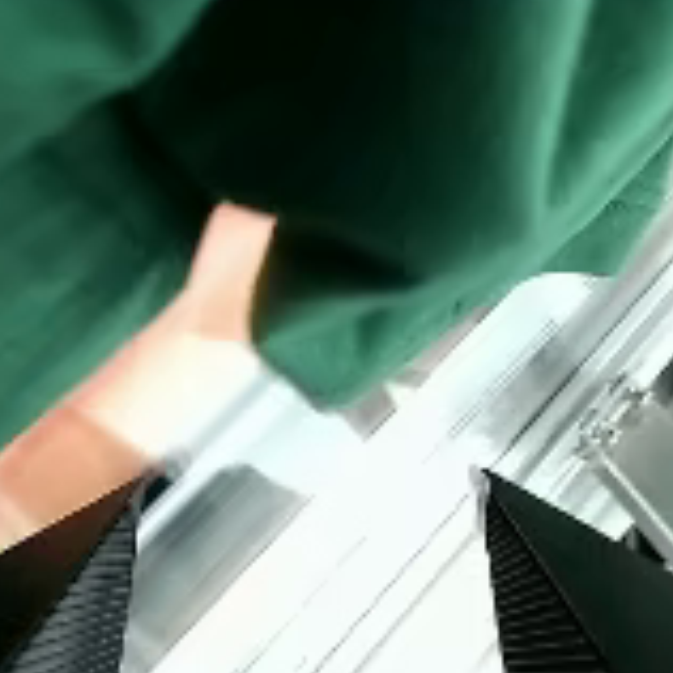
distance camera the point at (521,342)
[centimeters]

approx. 33.5 cm

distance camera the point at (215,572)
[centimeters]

approx. 26.6 cm

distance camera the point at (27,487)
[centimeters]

approx. 21.7 cm

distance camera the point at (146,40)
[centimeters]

approx. 16.2 cm

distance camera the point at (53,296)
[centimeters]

approx. 18.4 cm

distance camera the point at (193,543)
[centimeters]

approx. 26.5 cm

